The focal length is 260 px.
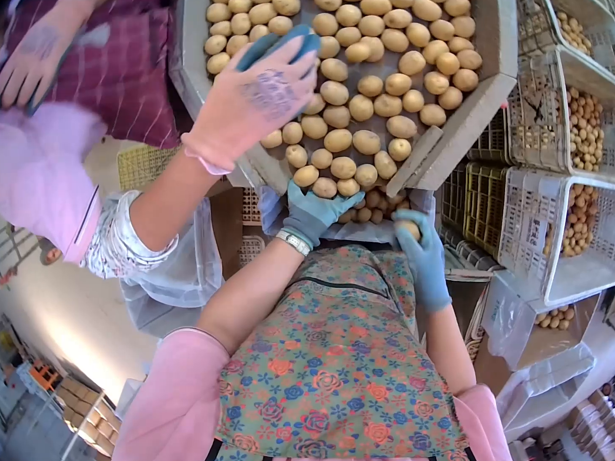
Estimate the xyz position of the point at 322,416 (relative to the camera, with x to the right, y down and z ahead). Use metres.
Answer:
(0.009, 0.174, 0.199)

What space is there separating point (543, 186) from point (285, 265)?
67.0 centimetres

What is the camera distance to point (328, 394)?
0.734ft

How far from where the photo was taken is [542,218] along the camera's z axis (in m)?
0.484

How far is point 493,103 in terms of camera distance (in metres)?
0.313

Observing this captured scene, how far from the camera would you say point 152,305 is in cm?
101.8

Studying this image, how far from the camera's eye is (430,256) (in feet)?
1.289

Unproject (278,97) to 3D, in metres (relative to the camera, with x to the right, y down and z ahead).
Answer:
(-0.027, -0.115, 0.205)

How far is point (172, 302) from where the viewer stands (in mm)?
827

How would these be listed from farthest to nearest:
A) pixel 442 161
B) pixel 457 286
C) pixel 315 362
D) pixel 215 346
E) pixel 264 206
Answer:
1. pixel 457 286
2. pixel 264 206
3. pixel 442 161
4. pixel 215 346
5. pixel 315 362

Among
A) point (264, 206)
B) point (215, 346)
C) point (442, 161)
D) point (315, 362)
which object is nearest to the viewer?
point (315, 362)

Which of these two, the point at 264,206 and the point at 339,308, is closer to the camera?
the point at 339,308

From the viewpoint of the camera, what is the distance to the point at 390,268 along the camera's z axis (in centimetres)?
65.8

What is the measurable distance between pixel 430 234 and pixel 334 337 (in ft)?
0.746

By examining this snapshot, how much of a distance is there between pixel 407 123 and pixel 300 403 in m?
0.473

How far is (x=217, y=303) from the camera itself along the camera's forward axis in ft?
1.269

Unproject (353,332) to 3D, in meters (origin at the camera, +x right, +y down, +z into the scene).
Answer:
(0.062, 0.139, 0.333)

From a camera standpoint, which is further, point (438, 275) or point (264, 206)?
point (264, 206)

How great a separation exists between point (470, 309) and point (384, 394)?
716mm

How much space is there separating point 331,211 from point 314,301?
17.9 cm

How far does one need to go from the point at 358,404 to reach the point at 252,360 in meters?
0.124

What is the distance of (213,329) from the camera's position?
35.6 centimetres
